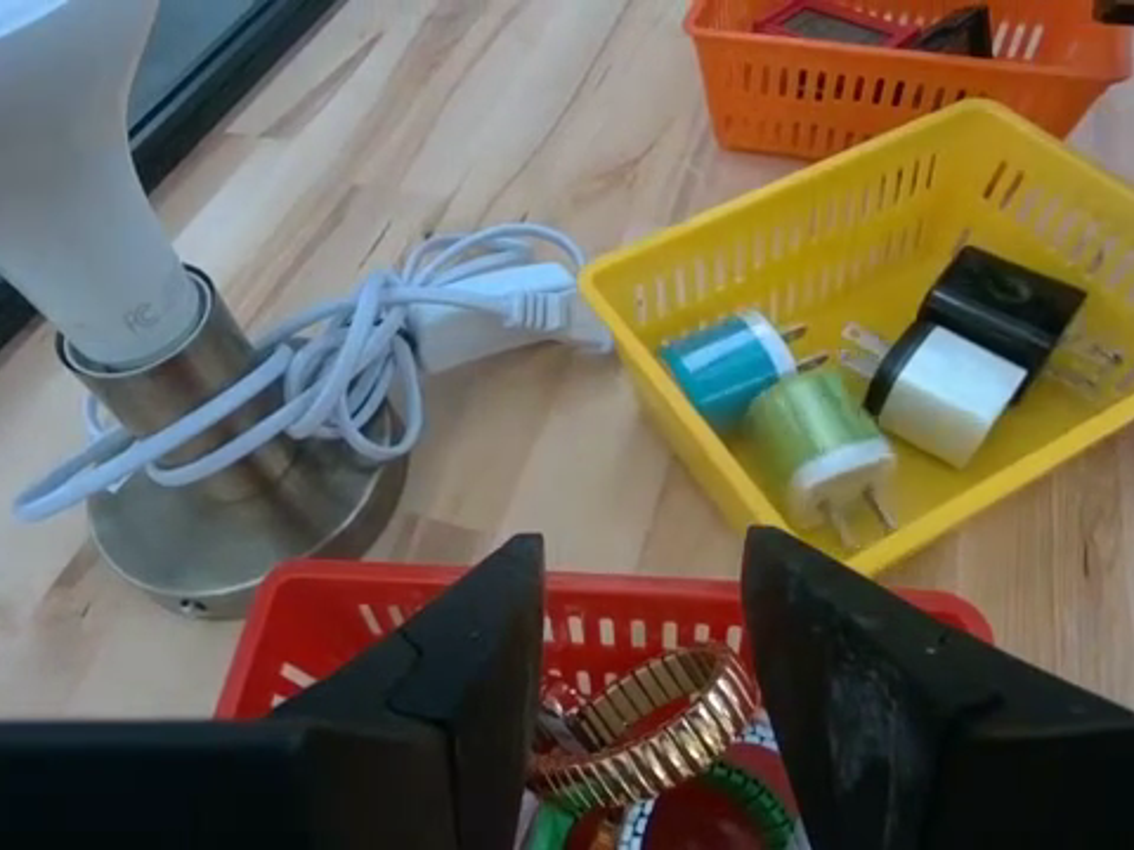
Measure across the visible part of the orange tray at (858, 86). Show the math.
Physical size ≈ 14.2 cm
Edges: (702, 80), (1121, 80)
Apparent size = 1121 − 702 = 419 px
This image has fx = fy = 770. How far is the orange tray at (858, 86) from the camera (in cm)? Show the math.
Distance = focal length × physical size ÷ apparent size = 770 × 14.2 ÷ 419 = 26.1 cm
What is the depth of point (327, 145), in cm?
36.7
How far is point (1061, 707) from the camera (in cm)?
5.9
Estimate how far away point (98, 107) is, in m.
0.137
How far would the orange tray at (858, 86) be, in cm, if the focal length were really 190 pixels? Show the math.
Distance = focal length × physical size ÷ apparent size = 190 × 14.2 ÷ 419 = 6.4 cm
